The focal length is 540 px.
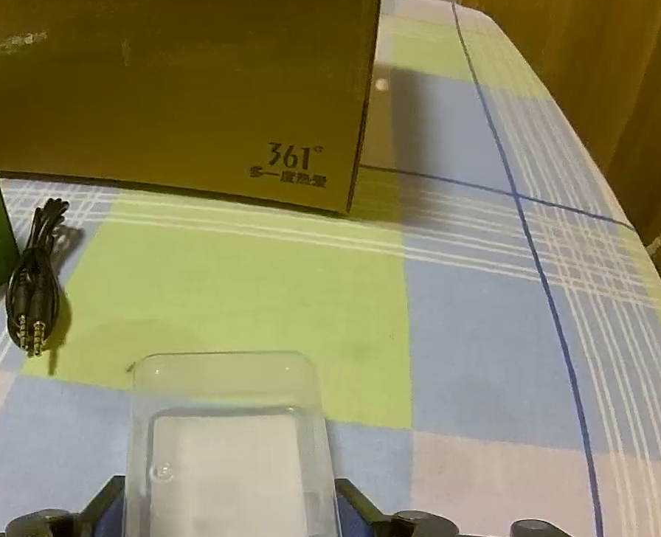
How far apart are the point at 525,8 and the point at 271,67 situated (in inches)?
22.79

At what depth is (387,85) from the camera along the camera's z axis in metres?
0.410

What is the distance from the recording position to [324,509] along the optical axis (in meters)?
0.135

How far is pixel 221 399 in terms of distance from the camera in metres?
0.158

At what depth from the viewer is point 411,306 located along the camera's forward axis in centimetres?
23.5

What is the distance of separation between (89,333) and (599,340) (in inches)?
8.86

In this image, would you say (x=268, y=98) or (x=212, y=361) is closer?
(x=212, y=361)

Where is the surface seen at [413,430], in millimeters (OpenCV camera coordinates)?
(30, 56, 188)

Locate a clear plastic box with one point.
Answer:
(232, 439)

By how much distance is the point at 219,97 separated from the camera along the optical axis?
23.5 cm

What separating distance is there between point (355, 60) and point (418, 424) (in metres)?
0.145

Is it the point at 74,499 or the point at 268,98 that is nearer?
the point at 74,499

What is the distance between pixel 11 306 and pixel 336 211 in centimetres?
15.8

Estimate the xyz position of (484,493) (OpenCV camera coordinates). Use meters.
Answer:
(0.055, 0.074, 0.172)

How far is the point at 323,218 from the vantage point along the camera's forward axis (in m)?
0.273

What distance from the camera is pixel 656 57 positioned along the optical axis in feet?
2.176

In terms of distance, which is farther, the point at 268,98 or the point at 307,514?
the point at 268,98

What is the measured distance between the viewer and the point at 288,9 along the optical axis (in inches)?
8.09
